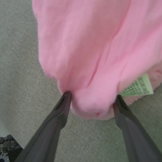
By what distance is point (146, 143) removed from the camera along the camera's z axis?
0.189 feet

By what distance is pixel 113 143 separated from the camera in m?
0.12

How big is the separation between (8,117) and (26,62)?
9.3 cm

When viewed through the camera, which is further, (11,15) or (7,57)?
(11,15)

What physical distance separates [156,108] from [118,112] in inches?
2.25

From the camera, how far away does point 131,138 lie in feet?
0.21

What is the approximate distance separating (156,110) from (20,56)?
20.9 centimetres

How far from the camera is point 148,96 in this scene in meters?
0.11

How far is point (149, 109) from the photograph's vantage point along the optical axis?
110mm

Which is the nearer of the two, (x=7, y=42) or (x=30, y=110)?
(x=30, y=110)

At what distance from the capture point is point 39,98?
16.6 cm

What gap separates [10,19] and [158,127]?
0.30 meters

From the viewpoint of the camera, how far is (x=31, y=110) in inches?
6.67

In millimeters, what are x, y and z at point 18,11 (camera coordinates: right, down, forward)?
(-121, -136, 223)

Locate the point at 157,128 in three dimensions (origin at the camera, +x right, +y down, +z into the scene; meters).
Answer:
(0.078, 0.048, 0.105)

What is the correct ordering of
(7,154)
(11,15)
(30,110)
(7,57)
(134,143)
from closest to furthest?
(134,143) < (30,110) < (7,57) < (11,15) < (7,154)

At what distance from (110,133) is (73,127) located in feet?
0.15

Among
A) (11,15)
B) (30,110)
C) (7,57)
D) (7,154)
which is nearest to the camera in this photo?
(30,110)

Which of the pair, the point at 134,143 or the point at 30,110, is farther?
the point at 30,110

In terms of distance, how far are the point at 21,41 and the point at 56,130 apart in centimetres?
18.0

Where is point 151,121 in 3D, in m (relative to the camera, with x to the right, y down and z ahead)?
(0.072, 0.042, 0.108)

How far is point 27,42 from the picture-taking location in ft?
0.63

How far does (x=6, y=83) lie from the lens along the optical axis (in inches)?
7.82
